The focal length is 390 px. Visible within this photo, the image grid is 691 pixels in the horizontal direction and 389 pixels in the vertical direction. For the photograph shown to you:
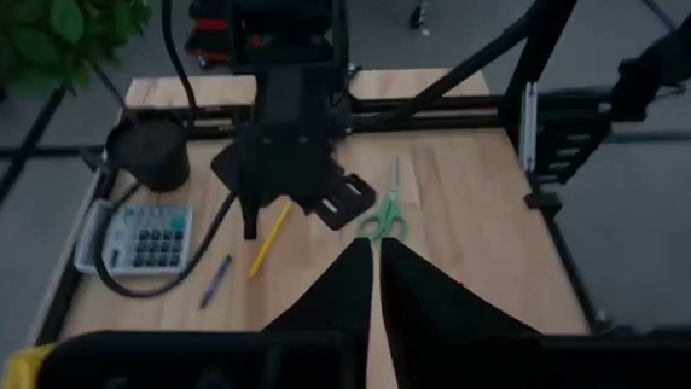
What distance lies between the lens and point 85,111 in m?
2.075

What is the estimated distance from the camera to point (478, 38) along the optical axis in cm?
238.9

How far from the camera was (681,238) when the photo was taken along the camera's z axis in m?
1.612

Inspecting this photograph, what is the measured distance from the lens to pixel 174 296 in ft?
1.842

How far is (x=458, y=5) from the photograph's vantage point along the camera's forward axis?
8.552ft

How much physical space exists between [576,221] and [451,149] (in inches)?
48.60

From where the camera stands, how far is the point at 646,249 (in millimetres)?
1583

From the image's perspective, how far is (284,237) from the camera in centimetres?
61.9

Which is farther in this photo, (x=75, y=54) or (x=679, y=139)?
(x=679, y=139)

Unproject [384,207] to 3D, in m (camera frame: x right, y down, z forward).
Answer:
(0.065, 0.021, 0.649)

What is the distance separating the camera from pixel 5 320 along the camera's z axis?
139.2cm

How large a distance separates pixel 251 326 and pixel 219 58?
1.807m

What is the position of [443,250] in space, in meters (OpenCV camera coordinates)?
(0.153, 0.087, 0.609)

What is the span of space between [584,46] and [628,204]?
119.8cm

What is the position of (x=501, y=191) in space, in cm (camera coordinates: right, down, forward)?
(27.1, -0.5, 67.7)

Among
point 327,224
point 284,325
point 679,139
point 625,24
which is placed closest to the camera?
point 284,325

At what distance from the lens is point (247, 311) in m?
0.549

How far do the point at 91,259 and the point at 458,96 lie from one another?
709 millimetres

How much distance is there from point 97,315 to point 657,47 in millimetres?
999

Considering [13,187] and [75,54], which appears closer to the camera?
[75,54]

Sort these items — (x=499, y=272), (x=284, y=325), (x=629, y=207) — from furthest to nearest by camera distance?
(x=629, y=207) → (x=499, y=272) → (x=284, y=325)

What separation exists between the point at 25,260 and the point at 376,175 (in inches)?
62.79
